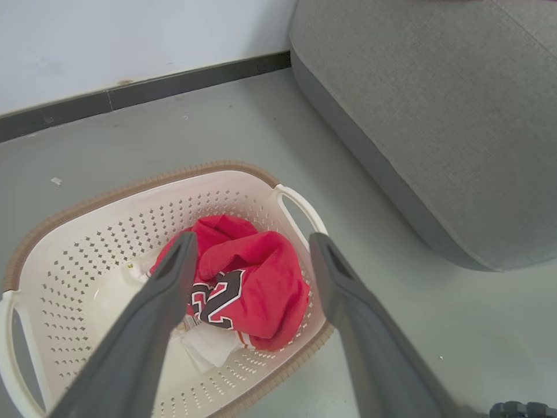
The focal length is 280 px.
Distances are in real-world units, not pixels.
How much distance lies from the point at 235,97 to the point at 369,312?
0.633 m

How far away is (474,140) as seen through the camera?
1.225ft

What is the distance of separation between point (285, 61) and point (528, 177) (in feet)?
1.793

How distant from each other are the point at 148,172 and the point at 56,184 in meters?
0.144

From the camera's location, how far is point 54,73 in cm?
40.6

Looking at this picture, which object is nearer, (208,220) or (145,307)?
(145,307)

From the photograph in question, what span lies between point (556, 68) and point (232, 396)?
47.4 centimetres

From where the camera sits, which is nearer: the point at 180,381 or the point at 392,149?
the point at 180,381

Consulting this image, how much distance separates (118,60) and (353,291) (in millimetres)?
542

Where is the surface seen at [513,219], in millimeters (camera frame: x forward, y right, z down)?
(374, 304, 13)

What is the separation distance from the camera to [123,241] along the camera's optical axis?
35.2 centimetres

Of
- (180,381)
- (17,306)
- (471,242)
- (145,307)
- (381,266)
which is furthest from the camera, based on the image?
(381,266)

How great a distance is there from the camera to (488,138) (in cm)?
36.2

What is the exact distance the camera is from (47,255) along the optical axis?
265 mm

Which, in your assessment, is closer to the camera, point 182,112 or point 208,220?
point 208,220

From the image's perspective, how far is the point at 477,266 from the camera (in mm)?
461

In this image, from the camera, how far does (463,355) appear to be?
19.85 inches

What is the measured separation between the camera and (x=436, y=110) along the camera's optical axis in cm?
39.6

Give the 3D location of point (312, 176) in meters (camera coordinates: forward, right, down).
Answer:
(0.590, 0.069, -0.065)

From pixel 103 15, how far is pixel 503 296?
0.882 m

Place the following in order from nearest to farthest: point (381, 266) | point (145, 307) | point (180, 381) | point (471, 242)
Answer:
1. point (145, 307)
2. point (180, 381)
3. point (471, 242)
4. point (381, 266)

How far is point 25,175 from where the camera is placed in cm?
41.8

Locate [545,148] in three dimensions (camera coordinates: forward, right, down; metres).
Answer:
(0.325, 0.300, -0.068)
